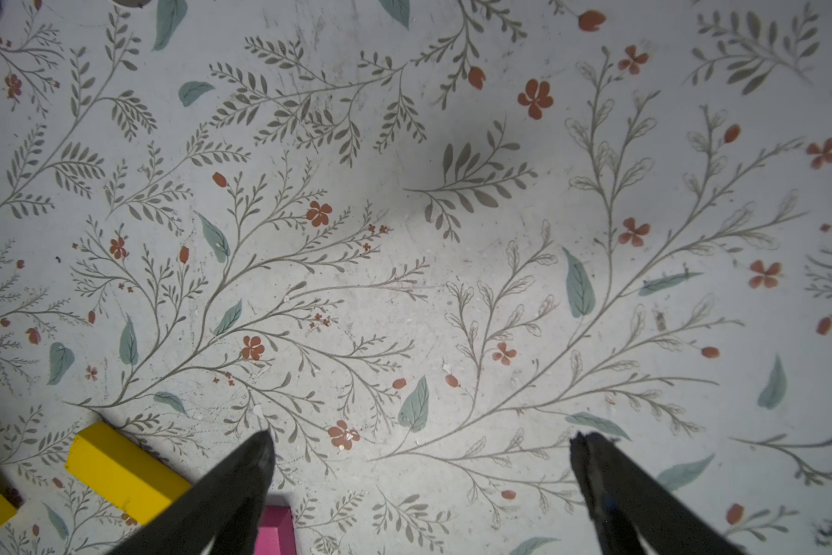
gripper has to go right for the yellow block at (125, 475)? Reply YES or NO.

NO

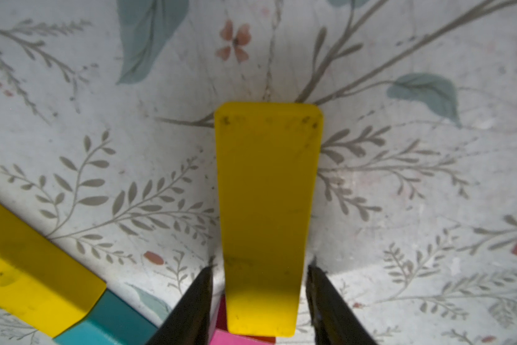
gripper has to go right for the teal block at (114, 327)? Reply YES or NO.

NO

